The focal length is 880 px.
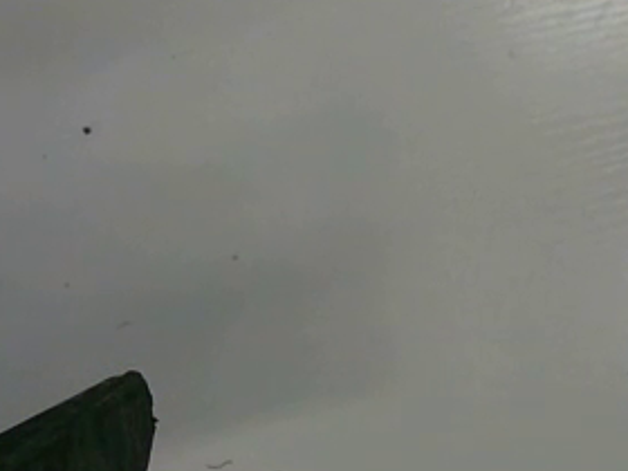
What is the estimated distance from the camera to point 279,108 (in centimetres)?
29.2

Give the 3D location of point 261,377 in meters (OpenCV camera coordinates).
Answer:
(-0.018, 0.051, 0.316)

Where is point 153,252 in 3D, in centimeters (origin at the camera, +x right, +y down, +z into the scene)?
(-5.3, 0.6, 30.7)

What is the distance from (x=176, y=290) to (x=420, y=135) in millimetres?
99

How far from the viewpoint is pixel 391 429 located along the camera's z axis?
12.56 inches

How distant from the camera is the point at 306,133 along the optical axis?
293mm

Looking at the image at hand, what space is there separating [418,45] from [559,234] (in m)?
0.080

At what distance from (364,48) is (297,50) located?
2.1cm

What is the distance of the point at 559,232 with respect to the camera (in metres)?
0.297

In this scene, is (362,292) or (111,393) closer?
(111,393)

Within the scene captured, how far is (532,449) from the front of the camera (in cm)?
31.8

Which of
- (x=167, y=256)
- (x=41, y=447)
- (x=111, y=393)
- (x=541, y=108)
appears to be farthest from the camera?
(x=167, y=256)

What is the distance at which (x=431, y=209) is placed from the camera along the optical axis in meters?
0.297

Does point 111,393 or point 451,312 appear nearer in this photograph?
point 111,393

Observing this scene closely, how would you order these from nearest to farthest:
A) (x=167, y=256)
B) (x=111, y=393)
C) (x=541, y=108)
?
1. (x=111, y=393)
2. (x=541, y=108)
3. (x=167, y=256)

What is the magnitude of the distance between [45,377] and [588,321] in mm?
192

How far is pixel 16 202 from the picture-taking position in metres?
0.305

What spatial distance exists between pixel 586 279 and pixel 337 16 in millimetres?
123

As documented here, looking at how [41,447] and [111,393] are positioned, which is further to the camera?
[111,393]

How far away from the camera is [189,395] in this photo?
0.319m

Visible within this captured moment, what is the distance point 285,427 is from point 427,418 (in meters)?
0.051

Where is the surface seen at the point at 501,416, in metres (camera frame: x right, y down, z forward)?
(0.069, 0.067, 0.315)

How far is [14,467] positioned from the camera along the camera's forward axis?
108mm
